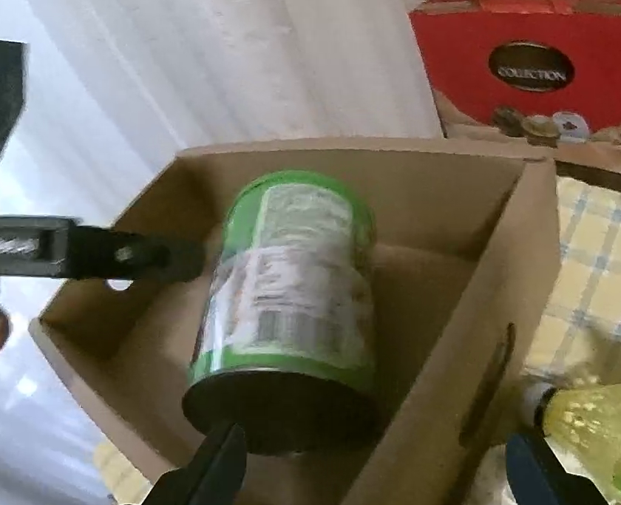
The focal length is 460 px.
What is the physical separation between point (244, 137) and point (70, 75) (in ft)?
0.650

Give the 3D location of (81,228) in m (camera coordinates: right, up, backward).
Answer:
(-0.080, 0.010, -0.145)

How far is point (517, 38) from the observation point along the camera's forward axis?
48.8cm

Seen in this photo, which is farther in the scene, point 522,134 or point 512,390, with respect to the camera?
point 522,134

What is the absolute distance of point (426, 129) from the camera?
0.554m

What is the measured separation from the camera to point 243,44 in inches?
14.41

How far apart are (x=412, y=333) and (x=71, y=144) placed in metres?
0.390

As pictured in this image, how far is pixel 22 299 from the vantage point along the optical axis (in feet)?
1.474

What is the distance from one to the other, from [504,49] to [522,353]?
1.468 feet

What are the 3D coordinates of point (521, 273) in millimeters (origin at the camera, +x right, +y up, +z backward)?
(97, -8, -195)

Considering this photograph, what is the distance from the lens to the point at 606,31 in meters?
0.399

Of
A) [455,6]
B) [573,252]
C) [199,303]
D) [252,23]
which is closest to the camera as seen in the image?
[573,252]

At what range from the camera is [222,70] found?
0.395 m

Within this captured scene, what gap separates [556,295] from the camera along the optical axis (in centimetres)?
25.6

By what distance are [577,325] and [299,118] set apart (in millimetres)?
303

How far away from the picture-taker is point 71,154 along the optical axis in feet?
1.418

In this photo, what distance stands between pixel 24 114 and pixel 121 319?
0.773 feet

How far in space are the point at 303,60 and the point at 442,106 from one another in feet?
1.059

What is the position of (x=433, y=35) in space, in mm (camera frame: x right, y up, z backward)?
(158, 304, -564)

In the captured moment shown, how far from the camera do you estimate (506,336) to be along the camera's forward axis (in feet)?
0.643

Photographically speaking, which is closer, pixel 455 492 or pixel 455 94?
pixel 455 492

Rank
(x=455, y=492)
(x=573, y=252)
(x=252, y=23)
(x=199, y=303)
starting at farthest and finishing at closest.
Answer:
1. (x=199, y=303)
2. (x=252, y=23)
3. (x=573, y=252)
4. (x=455, y=492)

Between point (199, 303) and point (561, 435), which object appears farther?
point (199, 303)
